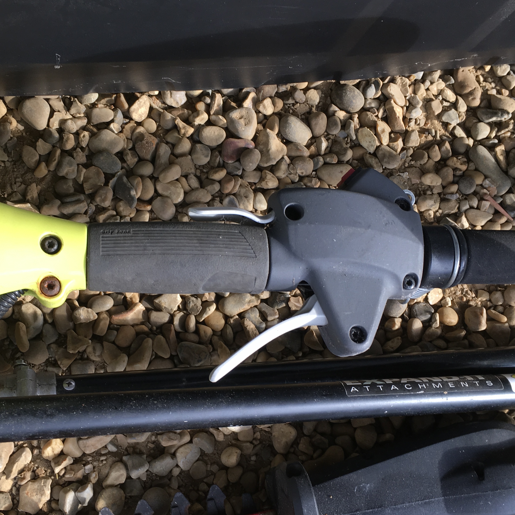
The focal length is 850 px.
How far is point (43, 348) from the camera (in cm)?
73.7
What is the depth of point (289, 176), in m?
0.799
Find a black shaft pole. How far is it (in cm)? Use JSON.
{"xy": [202, 404], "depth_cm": 61.8}
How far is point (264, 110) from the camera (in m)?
0.818
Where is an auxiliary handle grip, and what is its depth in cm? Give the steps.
Position in the image: (177, 257)
Opposite edges: (86, 256), (269, 259)
Apparent size = √((269 - 86)² + (259 - 256)²) = 183 px
Real size ≈ 12.1 cm
Depth = focal length × real size / apparent size = 850 × 12.1 / 183 = 56.2 cm
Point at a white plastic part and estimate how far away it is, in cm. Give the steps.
Position in the image: (271, 334)
Opposite edges: (210, 377), (319, 306)
Apparent size = √((319 - 210)² + (377 - 306)²) = 130 px
Real size ≈ 8.9 cm
Depth = focal length × real size / apparent size = 850 × 8.9 / 130 = 58.2 cm
